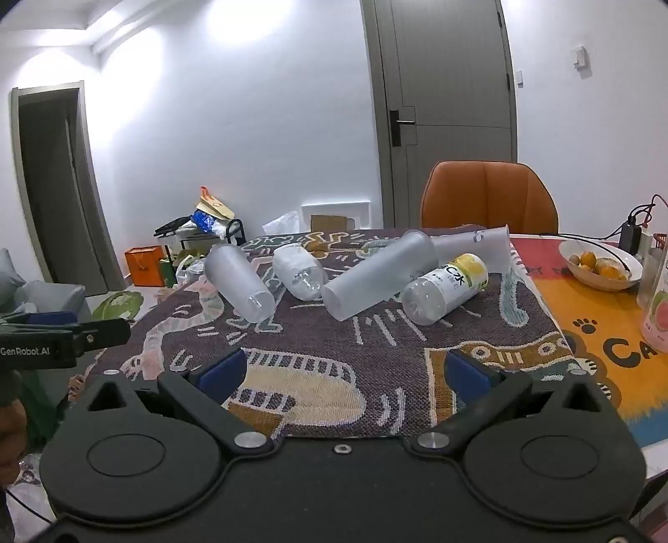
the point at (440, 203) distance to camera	90.5 centimetres
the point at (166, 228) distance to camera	205.3 centimetres
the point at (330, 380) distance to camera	33.0 centimetres
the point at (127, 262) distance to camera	236.9 centimetres
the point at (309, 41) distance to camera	151.5 centimetres
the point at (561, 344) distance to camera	29.0 centimetres
